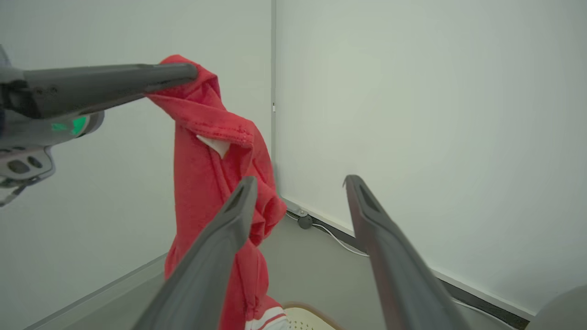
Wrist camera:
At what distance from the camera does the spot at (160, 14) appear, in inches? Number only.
21.2
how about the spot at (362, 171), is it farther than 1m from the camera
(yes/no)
no
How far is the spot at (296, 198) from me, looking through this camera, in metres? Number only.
1.006
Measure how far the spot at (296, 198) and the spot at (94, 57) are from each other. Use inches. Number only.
31.4
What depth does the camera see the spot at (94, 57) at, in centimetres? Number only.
46.4
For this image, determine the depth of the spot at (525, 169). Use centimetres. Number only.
46.8
